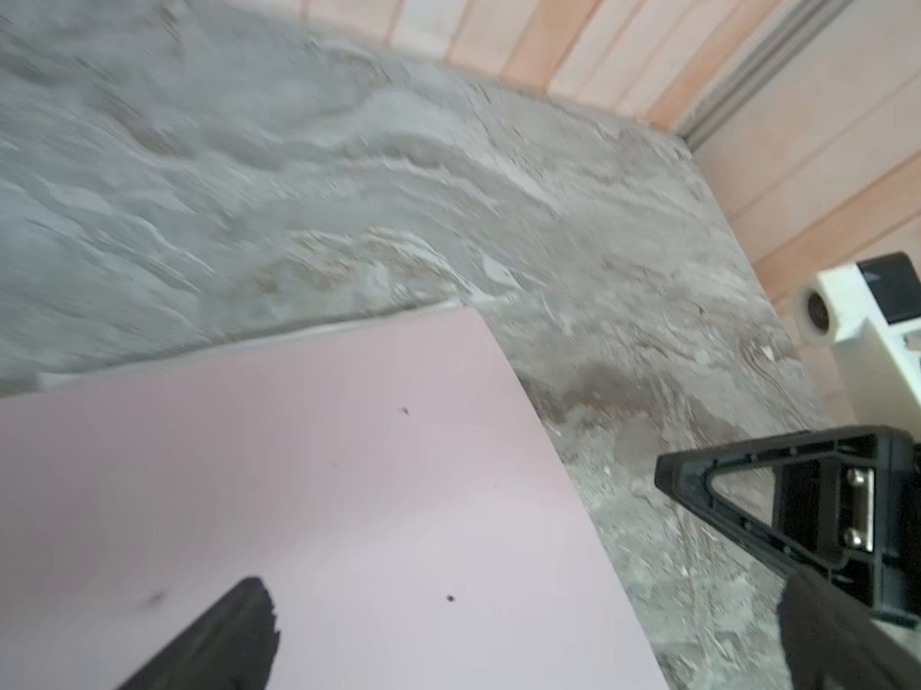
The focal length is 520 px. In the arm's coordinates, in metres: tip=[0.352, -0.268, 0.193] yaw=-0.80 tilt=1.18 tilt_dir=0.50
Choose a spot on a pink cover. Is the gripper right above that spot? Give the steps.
Pink cover: pixel (281, 510)
Spot straight below the gripper: (285, 673)
Gap right in the picture ≈ -0.017 m
Gap up in the picture ≈ 0.060 m
Picture right, in the arm's axes = (cos(yaw), sin(yaw)) = (cos(-0.80), sin(-0.80)) = (0.697, -0.717)
Picture up, in the arm's axes = (-sin(yaw), cos(yaw)) = (0.717, 0.697)
Move = gap right * picture right + gap up * picture up = -0.017 * (0.697, -0.717) + 0.060 * (0.717, 0.697) = (0.031, 0.054) m
Target = tip + move = (0.352, -0.268) + (0.031, 0.054) = (0.383, -0.214) m
Length of the move = sqrt(0.031^2 + 0.054^2) = 0.062 m
Lined up (within 0.02 m)? 0.062 >= 0.02, so no
